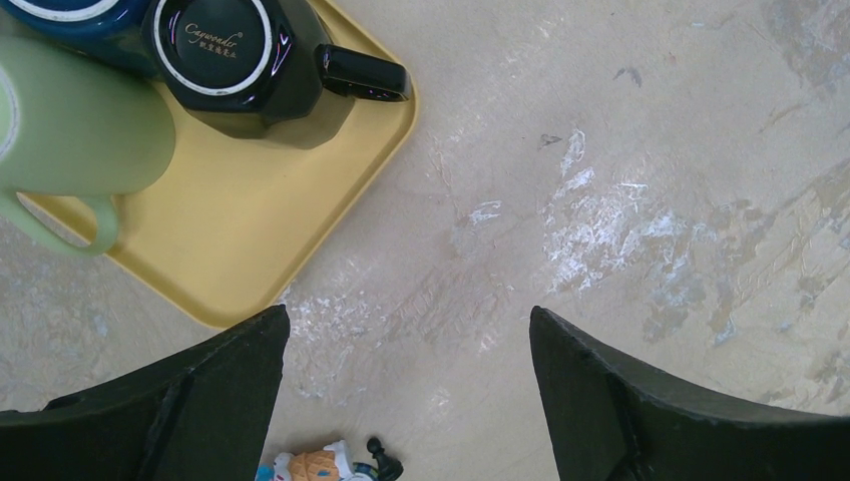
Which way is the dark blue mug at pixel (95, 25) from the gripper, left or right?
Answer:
left
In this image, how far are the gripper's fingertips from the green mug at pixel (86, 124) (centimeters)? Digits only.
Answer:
19.5
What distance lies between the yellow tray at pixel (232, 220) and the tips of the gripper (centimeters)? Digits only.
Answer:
19.8
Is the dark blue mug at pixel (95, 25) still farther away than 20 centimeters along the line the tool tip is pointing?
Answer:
Nope.
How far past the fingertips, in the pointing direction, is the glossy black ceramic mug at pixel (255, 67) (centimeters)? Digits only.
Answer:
8.9
